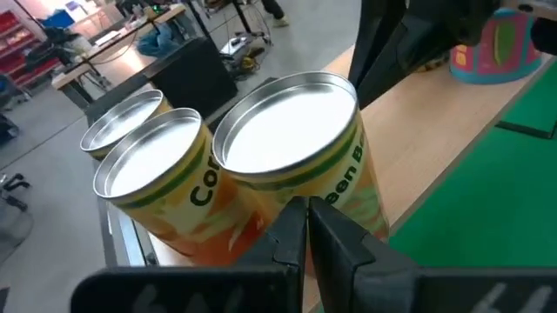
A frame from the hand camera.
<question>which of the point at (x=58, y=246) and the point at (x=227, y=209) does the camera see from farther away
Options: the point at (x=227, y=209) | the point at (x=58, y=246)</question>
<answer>the point at (x=58, y=246)</answer>
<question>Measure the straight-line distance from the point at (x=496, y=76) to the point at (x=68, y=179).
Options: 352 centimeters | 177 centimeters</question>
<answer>352 centimeters</answer>
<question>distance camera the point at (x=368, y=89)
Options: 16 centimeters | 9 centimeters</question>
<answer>16 centimeters</answer>
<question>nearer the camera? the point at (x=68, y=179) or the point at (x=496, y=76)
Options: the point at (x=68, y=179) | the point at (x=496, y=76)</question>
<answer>the point at (x=496, y=76)</answer>
